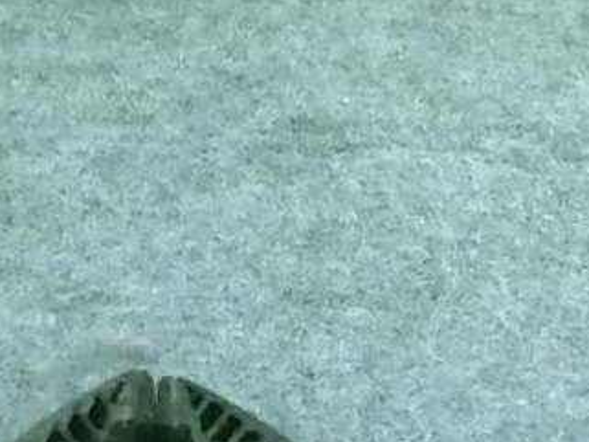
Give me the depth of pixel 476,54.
Maybe 0.243 m.
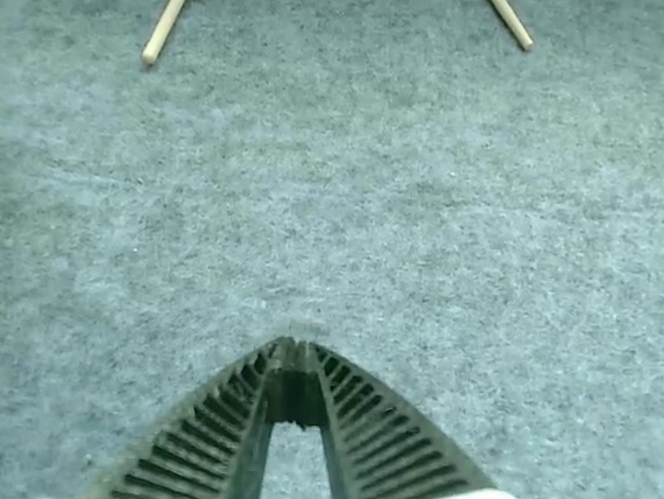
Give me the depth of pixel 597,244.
Maybe 0.217 m.
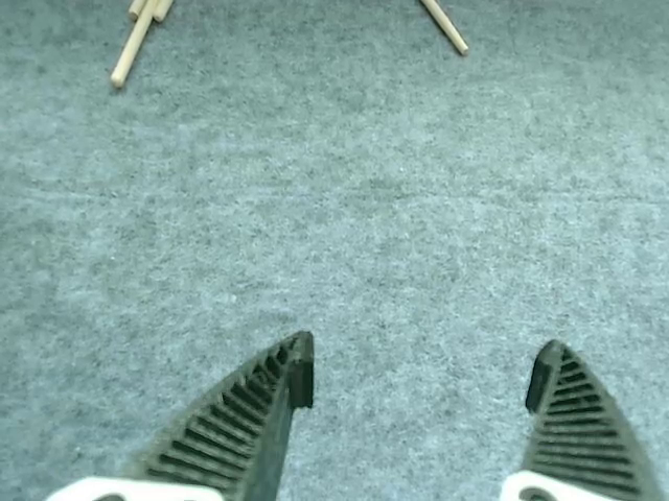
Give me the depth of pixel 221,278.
Maybe 0.191 m.
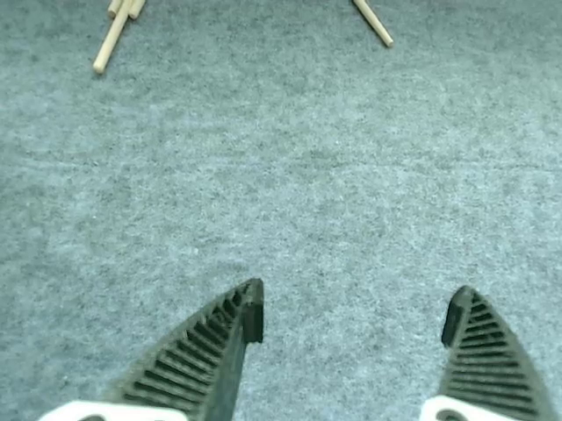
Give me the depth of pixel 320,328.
Maybe 0.177 m.
